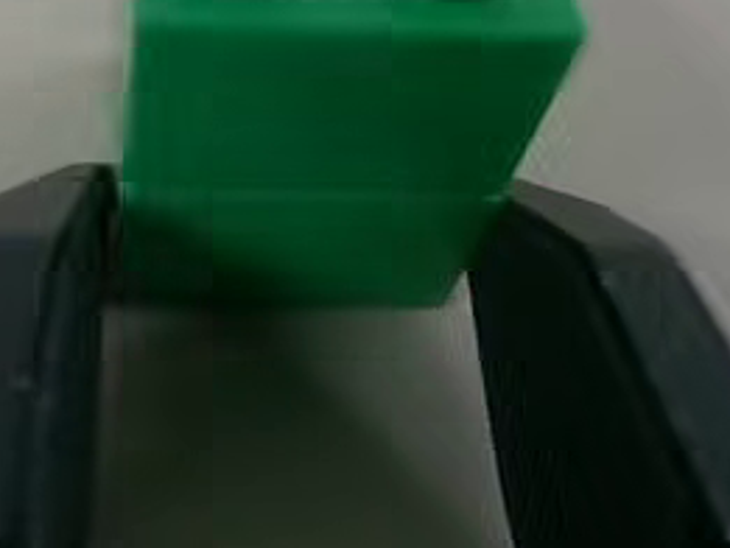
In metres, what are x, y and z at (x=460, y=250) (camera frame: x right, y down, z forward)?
(0.008, -0.002, 0.098)

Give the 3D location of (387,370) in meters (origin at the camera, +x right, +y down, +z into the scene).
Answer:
(0.002, 0.008, 0.096)

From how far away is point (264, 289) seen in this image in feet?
0.329

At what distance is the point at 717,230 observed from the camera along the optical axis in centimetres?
10.6

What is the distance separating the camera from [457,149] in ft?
0.284

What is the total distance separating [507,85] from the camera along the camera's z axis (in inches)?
3.17

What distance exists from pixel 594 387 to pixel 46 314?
0.036 metres

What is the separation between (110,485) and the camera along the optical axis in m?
0.086

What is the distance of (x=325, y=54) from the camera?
77 mm

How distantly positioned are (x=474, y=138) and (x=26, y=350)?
0.037 m

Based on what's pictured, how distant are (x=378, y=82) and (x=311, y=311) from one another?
0.088 feet

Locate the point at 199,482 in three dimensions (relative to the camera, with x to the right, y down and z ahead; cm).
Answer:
(-1.3, 1.6, 8.8)

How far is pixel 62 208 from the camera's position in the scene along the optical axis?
0.084 metres

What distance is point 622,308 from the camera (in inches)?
2.97

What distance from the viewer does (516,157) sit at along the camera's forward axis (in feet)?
0.288
